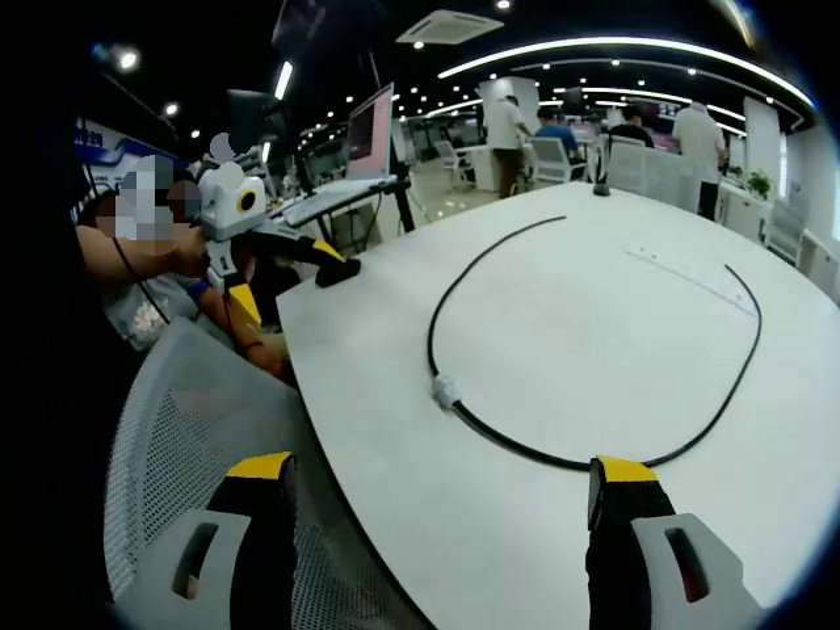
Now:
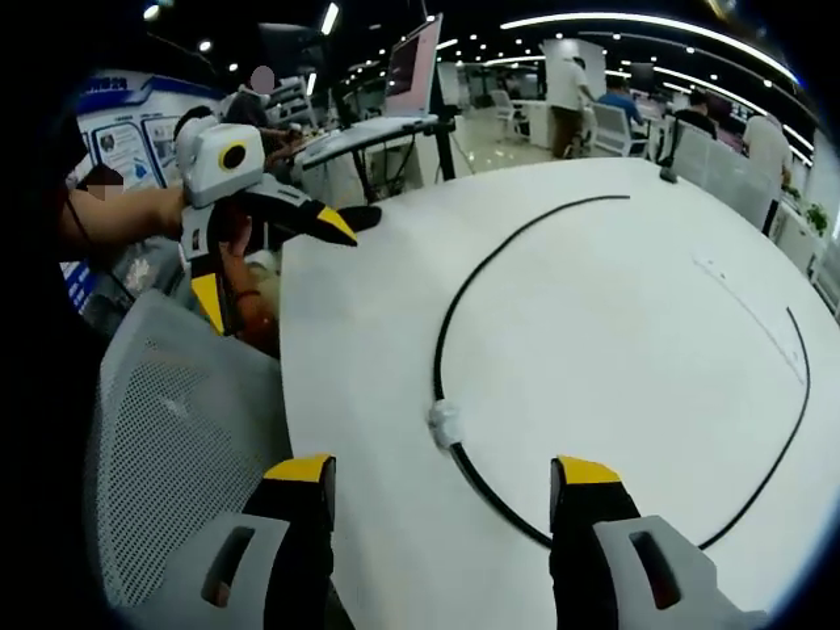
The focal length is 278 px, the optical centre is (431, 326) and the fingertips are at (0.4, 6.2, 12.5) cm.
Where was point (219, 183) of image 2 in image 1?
[236, 221]
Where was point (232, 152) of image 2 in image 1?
[247, 197]
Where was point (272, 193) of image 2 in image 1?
[273, 232]
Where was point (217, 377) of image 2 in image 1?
[244, 399]
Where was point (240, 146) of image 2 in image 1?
[252, 192]
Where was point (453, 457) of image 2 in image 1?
[456, 413]
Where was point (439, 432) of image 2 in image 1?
[441, 397]
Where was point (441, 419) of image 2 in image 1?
[442, 386]
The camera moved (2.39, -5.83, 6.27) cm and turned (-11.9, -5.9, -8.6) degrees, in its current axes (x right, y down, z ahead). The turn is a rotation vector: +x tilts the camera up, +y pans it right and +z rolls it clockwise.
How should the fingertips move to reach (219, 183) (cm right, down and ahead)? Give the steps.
Same point in image 1: (236, 221)
Lens distortion: too large to triangulate
Depth by eye ~ 16.0 cm
Right of the camera ~ -17.9 cm
Down from the camera ~ -12.1 cm
Offset = (right, down, depth) - fingertips = (-17.9, -12.1, 16.0) - (0.4, 6.2, 12.5) = (-18.3, -18.3, 3.5) cm
Would closing now pinch that exact spot? no
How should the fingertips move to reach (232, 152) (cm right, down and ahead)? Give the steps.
Same point in image 1: (247, 197)
Lens distortion: too large to triangulate
Depth by eye ~ 14.9 cm
Right of the camera ~ -16.2 cm
Down from the camera ~ -14.1 cm
Offset = (right, down, depth) - fingertips = (-16.2, -14.1, 14.9) - (0.4, 6.2, 12.5) = (-16.6, -20.3, 2.4) cm
Would closing now pinch that exact spot? no
